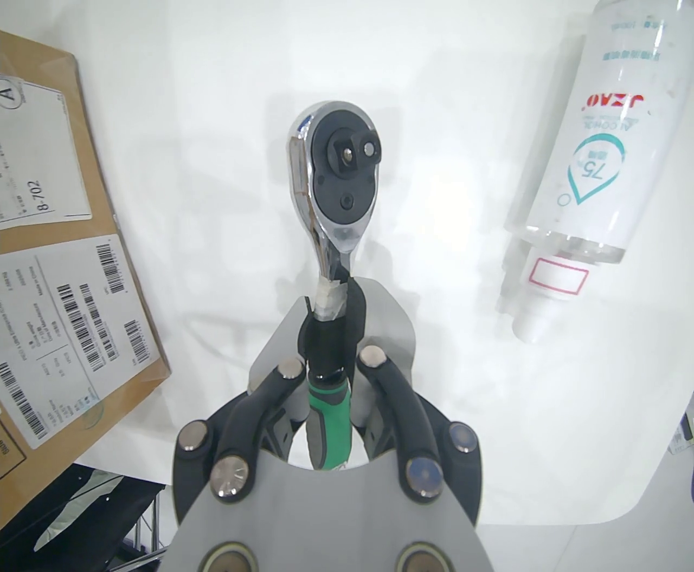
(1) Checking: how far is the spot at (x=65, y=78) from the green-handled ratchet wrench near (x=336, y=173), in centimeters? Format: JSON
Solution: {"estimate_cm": 19.7}
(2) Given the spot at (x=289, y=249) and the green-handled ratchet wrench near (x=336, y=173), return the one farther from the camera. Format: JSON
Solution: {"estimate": "spot at (x=289, y=249)"}
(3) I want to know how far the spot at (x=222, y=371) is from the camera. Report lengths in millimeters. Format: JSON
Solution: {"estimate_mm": 212}
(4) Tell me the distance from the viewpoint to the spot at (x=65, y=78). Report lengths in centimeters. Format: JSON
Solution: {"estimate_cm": 14.2}
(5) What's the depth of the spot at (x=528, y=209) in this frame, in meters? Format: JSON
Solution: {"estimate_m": 0.127}
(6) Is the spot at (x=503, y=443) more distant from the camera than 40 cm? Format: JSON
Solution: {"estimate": false}
